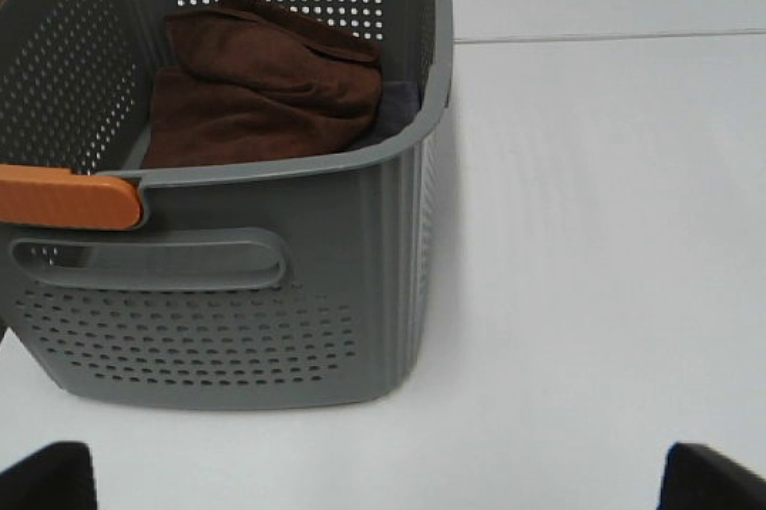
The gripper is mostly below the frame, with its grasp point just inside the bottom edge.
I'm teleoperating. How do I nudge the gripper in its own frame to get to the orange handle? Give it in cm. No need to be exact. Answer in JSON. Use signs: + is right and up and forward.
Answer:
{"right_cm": -13, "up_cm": 2, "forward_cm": 17}
